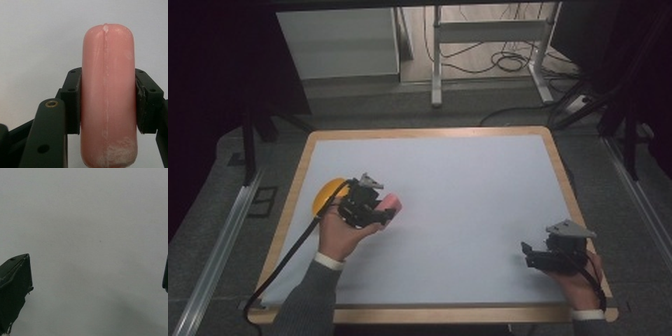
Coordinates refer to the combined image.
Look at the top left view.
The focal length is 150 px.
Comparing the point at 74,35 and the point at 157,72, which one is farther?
the point at 74,35

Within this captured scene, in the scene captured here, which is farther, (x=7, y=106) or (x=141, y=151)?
(x=7, y=106)

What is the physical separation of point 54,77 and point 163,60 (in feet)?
0.53

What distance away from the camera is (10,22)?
24.5cm

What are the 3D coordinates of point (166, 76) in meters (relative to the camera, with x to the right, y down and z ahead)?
(0.120, -0.011, 0.211)

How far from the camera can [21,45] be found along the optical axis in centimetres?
23.1

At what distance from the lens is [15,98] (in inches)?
8.02

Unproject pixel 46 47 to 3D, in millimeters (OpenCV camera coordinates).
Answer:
(-55, -54, 229)

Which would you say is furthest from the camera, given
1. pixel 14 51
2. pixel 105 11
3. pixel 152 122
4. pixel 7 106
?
pixel 105 11

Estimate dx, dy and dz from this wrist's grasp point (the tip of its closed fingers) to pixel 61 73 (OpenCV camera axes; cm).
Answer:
(-4.4, -1.1, 10.8)

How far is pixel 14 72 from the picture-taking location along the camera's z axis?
216 mm

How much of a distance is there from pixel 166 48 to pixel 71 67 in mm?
150

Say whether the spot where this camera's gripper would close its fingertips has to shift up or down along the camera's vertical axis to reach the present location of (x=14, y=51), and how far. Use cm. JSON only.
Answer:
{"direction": "up", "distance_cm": 4.2}

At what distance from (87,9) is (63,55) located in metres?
0.10

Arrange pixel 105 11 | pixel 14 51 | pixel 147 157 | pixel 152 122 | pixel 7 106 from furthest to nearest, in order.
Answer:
pixel 105 11, pixel 14 51, pixel 7 106, pixel 147 157, pixel 152 122

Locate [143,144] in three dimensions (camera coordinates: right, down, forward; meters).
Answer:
(0.074, 0.075, 0.181)

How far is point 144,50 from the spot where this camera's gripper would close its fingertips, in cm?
15.0

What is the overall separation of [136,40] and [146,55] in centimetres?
3.0

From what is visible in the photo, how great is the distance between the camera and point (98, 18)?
9.72 inches

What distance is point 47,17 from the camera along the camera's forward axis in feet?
0.81

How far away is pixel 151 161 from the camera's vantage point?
0.572 ft

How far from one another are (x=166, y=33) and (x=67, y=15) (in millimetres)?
163

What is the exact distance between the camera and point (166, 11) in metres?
0.25

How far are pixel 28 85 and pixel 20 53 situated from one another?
51 millimetres

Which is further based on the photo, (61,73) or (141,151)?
(61,73)

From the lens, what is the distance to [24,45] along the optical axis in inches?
9.08

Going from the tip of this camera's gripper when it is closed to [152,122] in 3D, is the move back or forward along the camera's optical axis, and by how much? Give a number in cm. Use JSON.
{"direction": "back", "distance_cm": 3.2}
